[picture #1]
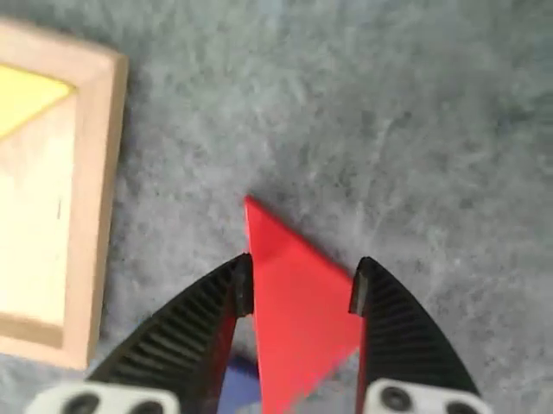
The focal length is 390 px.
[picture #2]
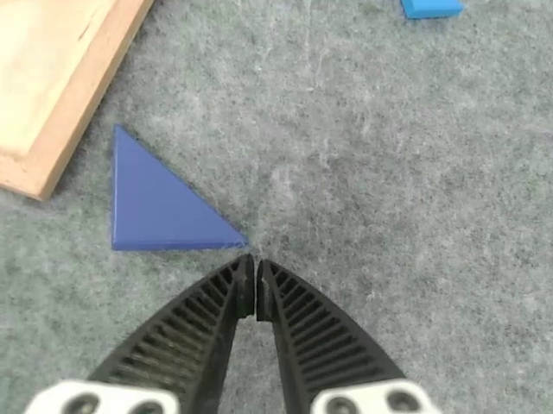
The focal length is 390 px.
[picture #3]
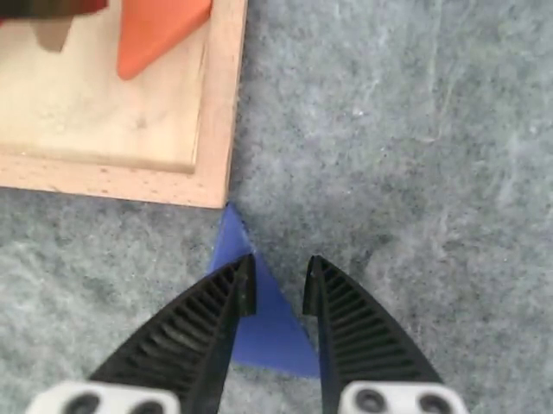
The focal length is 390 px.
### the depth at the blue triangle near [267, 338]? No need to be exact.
~13 cm.

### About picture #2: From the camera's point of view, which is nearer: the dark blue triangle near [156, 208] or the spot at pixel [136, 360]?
The spot at pixel [136, 360].

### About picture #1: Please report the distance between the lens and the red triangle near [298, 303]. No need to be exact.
~15 cm.

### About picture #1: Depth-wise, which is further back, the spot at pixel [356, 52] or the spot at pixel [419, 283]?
The spot at pixel [419, 283].

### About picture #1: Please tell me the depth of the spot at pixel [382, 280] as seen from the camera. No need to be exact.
~11 cm.

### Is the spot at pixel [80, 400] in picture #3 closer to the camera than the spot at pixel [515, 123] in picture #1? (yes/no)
Yes.

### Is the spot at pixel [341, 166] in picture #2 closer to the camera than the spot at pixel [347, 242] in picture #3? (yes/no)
No.

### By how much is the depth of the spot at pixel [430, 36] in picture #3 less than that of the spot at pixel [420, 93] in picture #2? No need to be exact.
7 cm.

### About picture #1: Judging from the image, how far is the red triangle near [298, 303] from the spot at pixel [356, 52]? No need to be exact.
~9 cm.

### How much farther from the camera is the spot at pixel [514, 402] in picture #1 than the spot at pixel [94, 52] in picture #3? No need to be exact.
5 cm.

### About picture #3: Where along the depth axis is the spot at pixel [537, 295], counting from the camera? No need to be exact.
~14 cm.

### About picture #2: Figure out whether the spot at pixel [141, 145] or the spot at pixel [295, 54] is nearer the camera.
The spot at pixel [141, 145].

